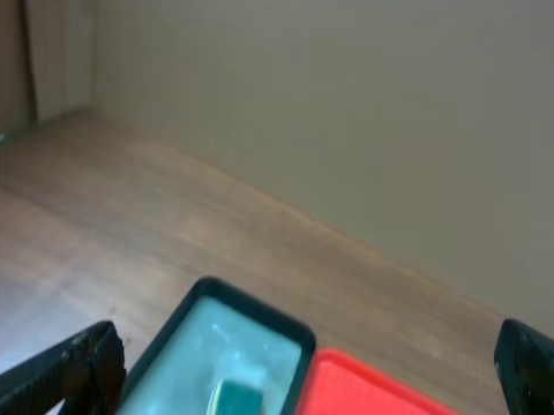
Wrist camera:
What is the distance between the spot at pixel (x=5, y=367) and the spot at pixel (x=128, y=329), measured point to point, in millimetres? Reply in plain English. -> The distance from the spot at pixel (x=5, y=367) to the spot at pixel (x=128, y=329) is 124 mm.
If you measured straight from the spot at pixel (x=429, y=378) to the spot at pixel (x=253, y=73) with a ruler, what would you get, in millimetres? Reply in plain English. -> Taking depth into account, the spot at pixel (x=429, y=378) and the spot at pixel (x=253, y=73) are 580 mm apart.
Taking depth into account, what's the distance between the spot at pixel (x=335, y=347) and the spot at pixel (x=546, y=303), in millimetres? Reply in plain English. -> The segment joining the spot at pixel (x=335, y=347) and the spot at pixel (x=546, y=303) has a length of 445 mm.
For my depth test, please say which of the spot at pixel (x=5, y=367) and the spot at pixel (x=429, y=378) is the farther object. Reply in plain English. -> Of the pair the spot at pixel (x=5, y=367) and the spot at pixel (x=429, y=378), the one farther out is the spot at pixel (x=429, y=378).
What's the z-distance of the spot at pixel (x=546, y=303) from the camera, in millimetres? Reply in plain English. -> Seen from the camera, the spot at pixel (x=546, y=303) lies at a depth of 674 mm.
I need to know: is the spot at pixel (x=253, y=73) over 400 mm from the camera? Reply YES or NO. -> YES.
